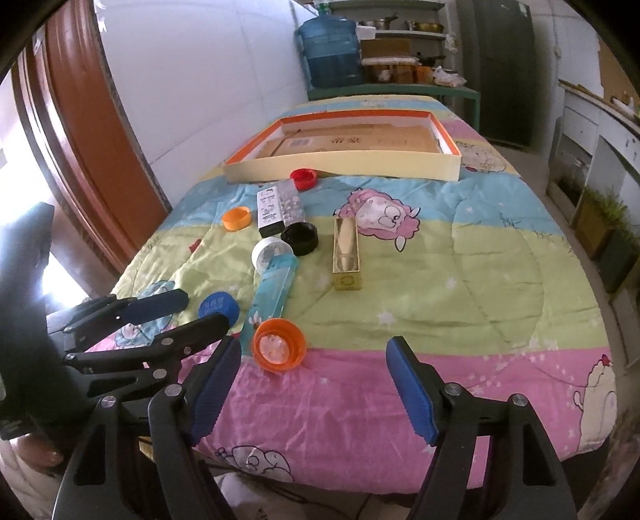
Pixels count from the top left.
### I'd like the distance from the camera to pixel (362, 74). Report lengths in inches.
roughly 33.6 in

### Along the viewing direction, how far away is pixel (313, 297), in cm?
roughly 16.8 cm

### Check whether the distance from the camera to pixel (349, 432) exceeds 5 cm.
yes

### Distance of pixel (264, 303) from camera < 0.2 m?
yes

